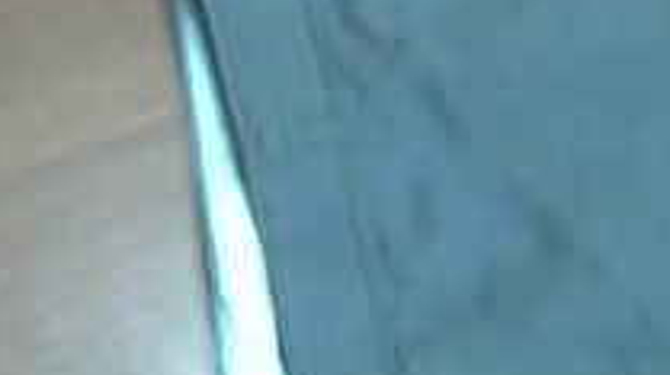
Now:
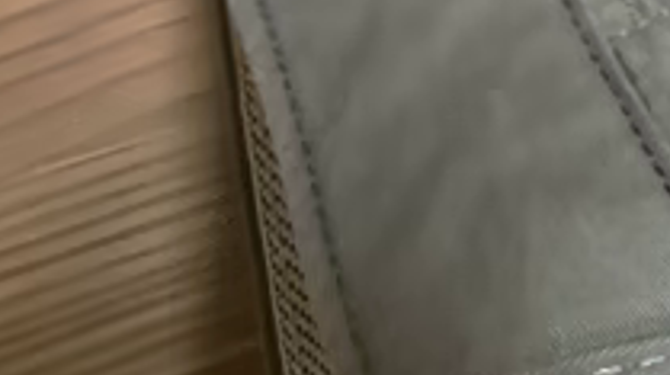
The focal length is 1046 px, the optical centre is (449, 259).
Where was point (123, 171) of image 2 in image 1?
out of view
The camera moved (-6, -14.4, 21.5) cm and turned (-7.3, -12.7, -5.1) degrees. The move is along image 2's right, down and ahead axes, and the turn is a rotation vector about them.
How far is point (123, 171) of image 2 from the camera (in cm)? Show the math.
Same point in image 1: out of view, so can't triangulate
Depth ≈ 16.8 cm
